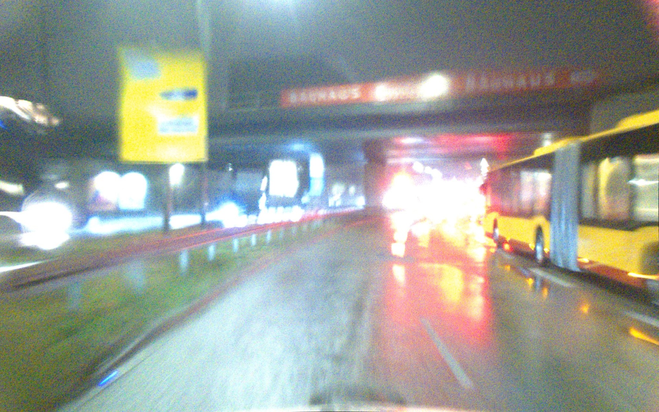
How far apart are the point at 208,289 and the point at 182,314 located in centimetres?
176

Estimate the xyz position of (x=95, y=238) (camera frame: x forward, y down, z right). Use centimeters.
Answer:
(1755, 107, -758)

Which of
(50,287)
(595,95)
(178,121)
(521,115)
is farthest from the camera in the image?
(521,115)

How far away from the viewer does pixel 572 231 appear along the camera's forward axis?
11965mm

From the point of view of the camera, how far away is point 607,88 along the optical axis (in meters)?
26.9

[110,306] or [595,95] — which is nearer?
[110,306]

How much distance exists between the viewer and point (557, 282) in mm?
11555

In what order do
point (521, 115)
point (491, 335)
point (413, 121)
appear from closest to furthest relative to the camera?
point (491, 335)
point (521, 115)
point (413, 121)

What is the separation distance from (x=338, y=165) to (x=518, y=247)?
14.5 m

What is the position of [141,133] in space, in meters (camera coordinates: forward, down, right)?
(15.45, -1.83, -5.40)

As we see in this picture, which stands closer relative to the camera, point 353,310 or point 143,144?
point 353,310

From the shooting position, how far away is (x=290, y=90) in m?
33.3

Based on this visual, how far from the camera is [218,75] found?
15308 mm

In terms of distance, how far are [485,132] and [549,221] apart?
18.4 m

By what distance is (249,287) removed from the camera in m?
9.87

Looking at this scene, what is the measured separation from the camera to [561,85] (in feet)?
91.0

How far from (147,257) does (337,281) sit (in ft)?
14.1

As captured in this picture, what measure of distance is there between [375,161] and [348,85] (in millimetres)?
21808

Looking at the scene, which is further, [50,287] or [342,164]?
[342,164]

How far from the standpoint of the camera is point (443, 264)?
14360 millimetres

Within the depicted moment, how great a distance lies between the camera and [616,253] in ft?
32.2

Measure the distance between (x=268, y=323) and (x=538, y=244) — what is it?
9538 millimetres

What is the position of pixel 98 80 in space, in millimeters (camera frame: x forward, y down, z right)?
(15087, -3158, -6427)
